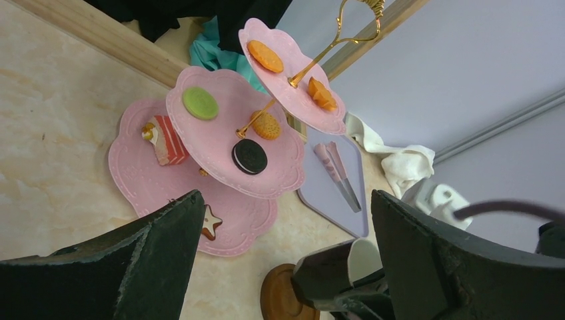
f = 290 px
**Which way, and how far, should the hand shift sideways to be centered on the green round at (198, 101) (centimetres)? A rough figure will do.**
left 11 cm

**From the wrist camera view, how far is the brown saucer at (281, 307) from the fingertips (centimetres)? A rough figure will do.**
31 cm

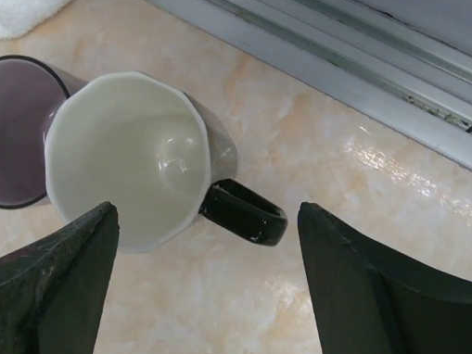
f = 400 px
**Which way, and how far, should the hand shift sideways to be centered on the black handle (centimetres)? A rough figure will do.**
right 1 cm

**From the wrist camera view, how far is the mug at (143, 154) from the fingertips (centimetres)? A rough figure will do.**
15 cm

